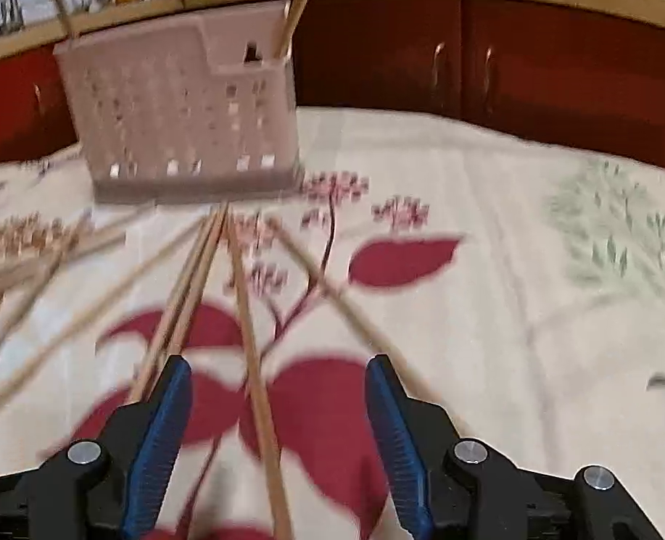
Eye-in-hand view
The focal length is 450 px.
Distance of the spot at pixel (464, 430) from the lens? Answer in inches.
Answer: That's 6.6 in.
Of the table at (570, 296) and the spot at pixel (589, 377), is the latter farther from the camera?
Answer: Nope.
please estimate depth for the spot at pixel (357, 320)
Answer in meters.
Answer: Estimated at 0.225 m.
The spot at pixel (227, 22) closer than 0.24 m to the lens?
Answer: Nope.
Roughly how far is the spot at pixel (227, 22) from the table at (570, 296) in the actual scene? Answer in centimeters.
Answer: Roughly 31.1 cm in a straight line.
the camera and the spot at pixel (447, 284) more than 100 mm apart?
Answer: Yep.
